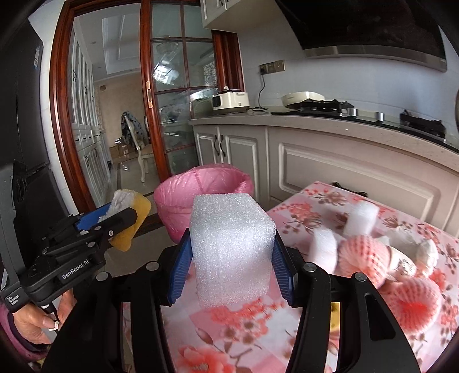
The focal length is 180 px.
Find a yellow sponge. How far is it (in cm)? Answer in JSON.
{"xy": [122, 241], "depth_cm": 15.3}
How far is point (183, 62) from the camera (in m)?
1.192
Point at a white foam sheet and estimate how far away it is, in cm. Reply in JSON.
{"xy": [231, 232], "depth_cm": 10.4}
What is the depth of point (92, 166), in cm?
163.1
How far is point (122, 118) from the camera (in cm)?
214.2
